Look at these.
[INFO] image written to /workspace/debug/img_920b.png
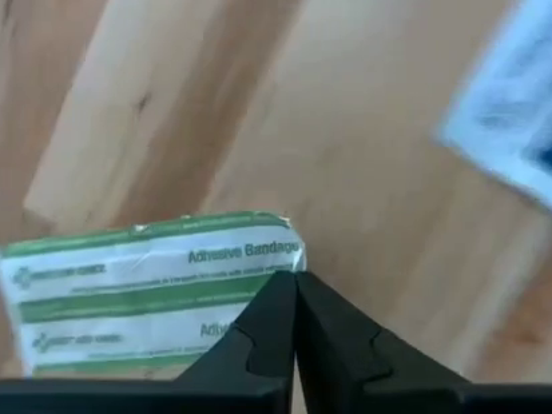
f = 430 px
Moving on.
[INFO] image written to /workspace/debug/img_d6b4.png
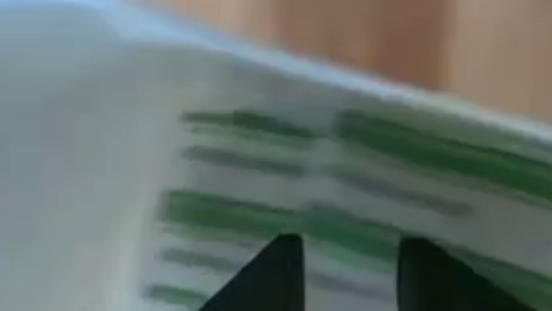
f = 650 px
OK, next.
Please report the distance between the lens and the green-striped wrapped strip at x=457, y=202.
Somewhere near 11.9 centimetres.
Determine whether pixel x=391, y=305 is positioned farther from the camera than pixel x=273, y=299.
yes
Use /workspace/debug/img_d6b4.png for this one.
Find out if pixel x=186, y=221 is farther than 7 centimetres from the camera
yes
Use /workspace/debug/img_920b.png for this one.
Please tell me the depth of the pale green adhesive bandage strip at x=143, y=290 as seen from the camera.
11.2 centimetres or so.
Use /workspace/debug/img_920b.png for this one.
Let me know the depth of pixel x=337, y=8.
Roughly 11.2 centimetres from the viewpoint.
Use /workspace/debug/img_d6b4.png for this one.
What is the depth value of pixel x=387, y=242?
12.3 centimetres from the camera.
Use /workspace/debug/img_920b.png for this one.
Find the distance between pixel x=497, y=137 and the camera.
11.8 centimetres or so.
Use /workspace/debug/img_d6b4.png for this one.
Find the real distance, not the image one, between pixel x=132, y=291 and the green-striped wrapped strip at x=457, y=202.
6.9 centimetres or so.
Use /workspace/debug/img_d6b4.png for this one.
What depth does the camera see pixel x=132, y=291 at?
13.7 centimetres.
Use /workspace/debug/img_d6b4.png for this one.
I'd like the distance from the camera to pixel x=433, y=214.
12.0 centimetres, roughly.
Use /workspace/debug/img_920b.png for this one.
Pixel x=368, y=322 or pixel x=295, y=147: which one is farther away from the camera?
That would be pixel x=295, y=147.
